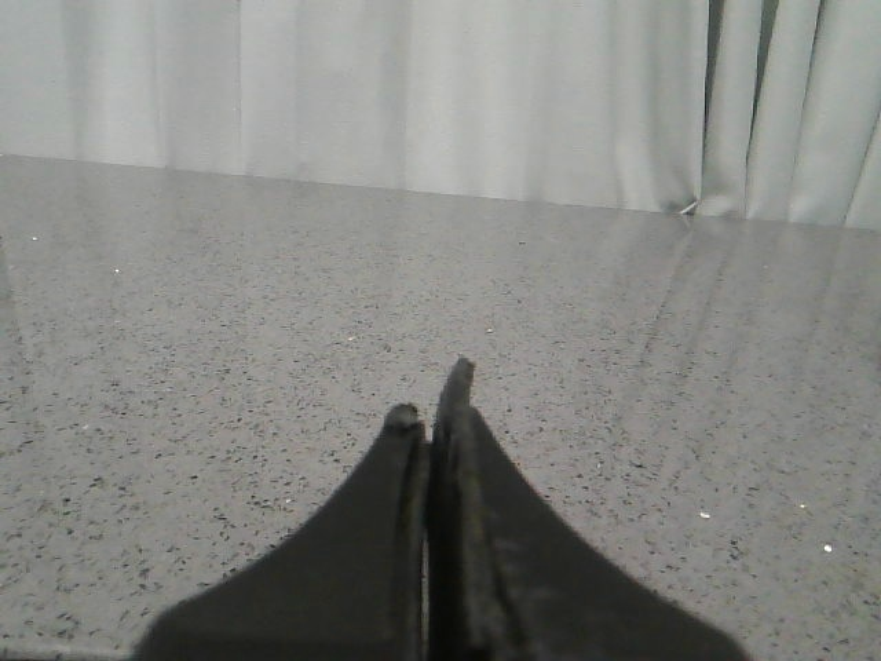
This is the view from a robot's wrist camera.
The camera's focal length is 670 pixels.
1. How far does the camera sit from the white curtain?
The camera is 75.6 centimeters from the white curtain.
